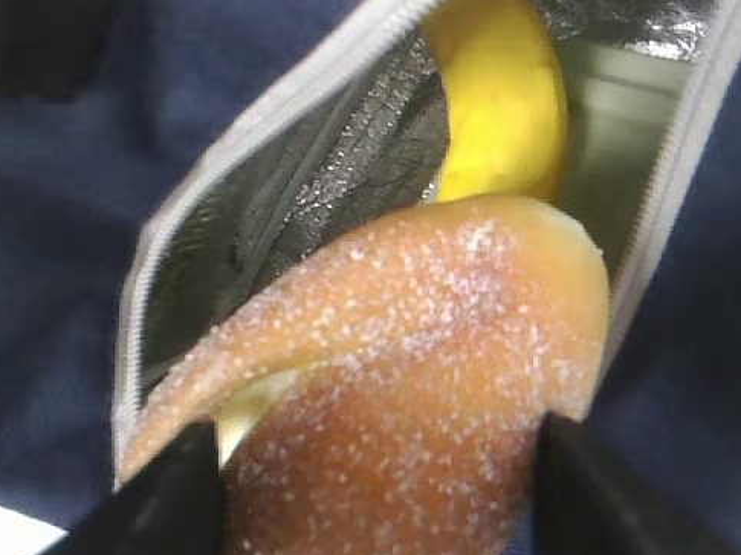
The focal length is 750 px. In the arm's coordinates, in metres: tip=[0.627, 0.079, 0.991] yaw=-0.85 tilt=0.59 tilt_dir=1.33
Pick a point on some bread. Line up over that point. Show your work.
Bread: pixel (405, 358)
Where the gripper would land: (376, 472)
Offset right in the picture ≈ 0.007 m
Offset up in the picture ≈ 0.019 m
Picture right, in the arm's axes = (cos(yaw), sin(yaw)) = (cos(-0.85), sin(-0.85)) = (0.660, -0.751)
Picture up, in the arm's axes = (-sin(yaw), cos(yaw)) = (0.751, 0.660)
Move = offset right × picture right + offset up × picture up = 0.007 × (0.660, -0.751) + 0.019 × (0.751, 0.660) = (0.019, 0.007) m
Target = tip + move = (0.627, 0.079) + (0.019, 0.007) = (0.646, 0.086) m
Distance to move = √(0.019² + 0.007²) = 0.02025 m
Lined up before moving (within 0.02 m)? 0.02025 ≥ 0.02, so no
